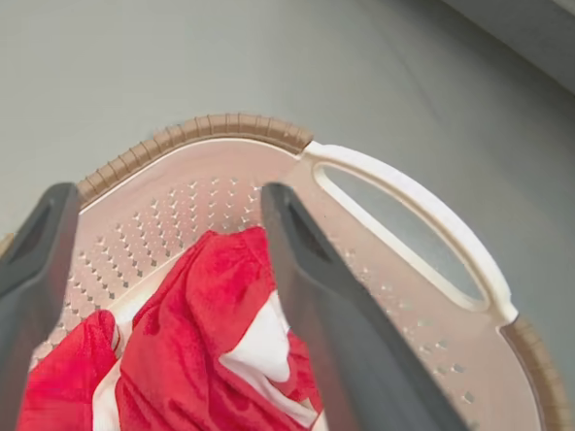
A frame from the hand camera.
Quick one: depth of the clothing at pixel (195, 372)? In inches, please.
Maybe 9.8 in.

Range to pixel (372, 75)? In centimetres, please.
Depth: 46.1 cm.

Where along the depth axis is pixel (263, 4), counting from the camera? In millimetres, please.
The depth is 471 mm.

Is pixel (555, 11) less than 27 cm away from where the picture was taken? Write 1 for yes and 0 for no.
0

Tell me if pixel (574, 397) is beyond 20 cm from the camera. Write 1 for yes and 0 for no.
1

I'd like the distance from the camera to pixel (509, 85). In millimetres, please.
It's about 478 mm away.

